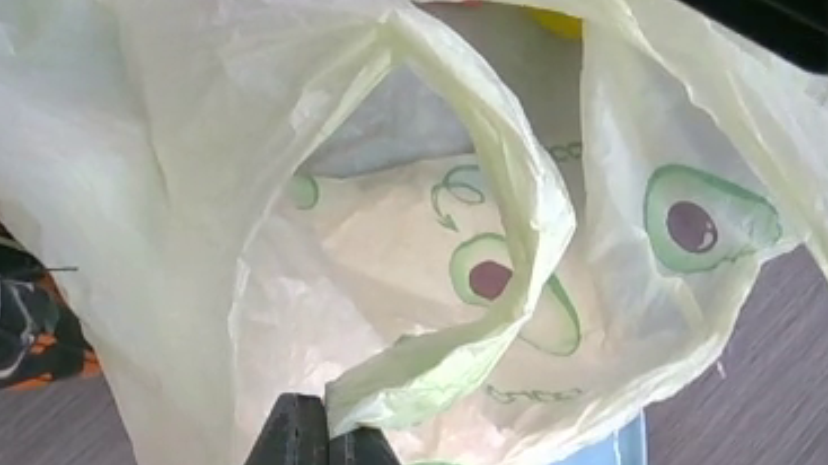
Give your best guess for how wide the green fruit located at (707, 224) is. Use m. Digits only.
Answer: 0.037
